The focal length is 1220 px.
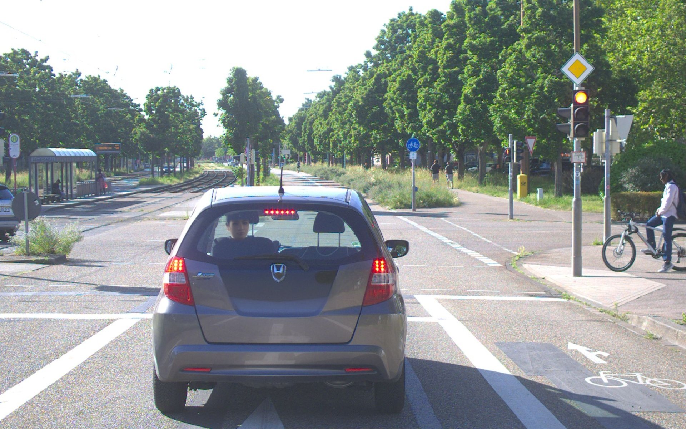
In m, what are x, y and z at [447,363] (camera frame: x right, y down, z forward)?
(0.94, 1.33, 10.71)

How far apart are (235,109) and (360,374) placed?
202ft

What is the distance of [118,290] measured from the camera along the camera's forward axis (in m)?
17.7

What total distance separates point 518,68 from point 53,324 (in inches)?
1828

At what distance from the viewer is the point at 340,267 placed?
25.2 feet

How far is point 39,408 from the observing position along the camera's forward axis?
330 inches

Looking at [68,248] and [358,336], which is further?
[68,248]

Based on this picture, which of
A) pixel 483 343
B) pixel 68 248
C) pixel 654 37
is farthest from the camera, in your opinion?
pixel 654 37

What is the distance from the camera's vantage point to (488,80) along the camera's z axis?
2655 inches

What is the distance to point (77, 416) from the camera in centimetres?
812

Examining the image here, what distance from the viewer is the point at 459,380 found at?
983 centimetres

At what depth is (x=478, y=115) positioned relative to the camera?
67964mm

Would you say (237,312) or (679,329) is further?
(679,329)

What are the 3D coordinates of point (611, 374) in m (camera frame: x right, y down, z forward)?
(2.24, 1.35, 10.15)

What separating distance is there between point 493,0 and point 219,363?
74.4 meters

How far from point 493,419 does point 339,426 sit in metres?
1.08

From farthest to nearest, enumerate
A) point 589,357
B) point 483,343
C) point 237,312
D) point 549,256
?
1. point 549,256
2. point 483,343
3. point 589,357
4. point 237,312

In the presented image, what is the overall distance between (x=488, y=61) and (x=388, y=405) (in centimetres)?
6207

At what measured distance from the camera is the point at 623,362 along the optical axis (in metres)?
11.0

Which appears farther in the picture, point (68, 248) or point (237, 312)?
point (68, 248)

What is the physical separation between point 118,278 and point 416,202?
122 feet

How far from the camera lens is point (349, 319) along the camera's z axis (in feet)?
25.1

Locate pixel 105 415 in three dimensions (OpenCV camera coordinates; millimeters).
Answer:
(-1583, 1375, 8232)
